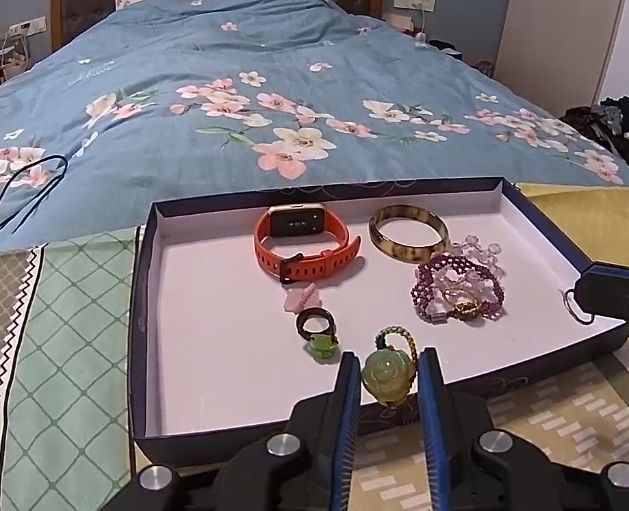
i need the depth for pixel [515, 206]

About 13.4 in.

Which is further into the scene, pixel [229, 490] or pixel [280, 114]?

Pixel [280, 114] is the farther one.

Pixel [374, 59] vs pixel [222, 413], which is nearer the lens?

It's pixel [222, 413].

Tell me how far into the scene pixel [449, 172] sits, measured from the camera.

The depth is 22.8 in.

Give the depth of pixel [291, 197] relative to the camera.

Estimated at 12.5 in.

